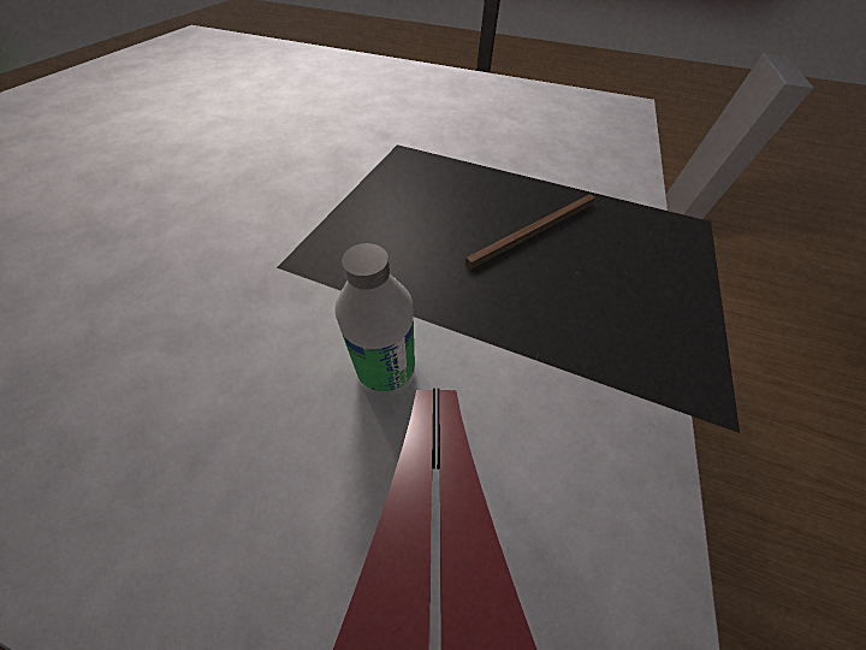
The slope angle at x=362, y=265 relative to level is 0 degrees.
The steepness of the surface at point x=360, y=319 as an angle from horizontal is 62 degrees.
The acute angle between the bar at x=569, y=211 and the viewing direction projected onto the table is 52 degrees.
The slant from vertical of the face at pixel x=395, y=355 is 0 degrees.
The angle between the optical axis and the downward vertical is 35 degrees.
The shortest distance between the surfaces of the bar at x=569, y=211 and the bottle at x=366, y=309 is 5.9 inches.
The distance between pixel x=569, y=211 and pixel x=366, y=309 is 15.7 inches.
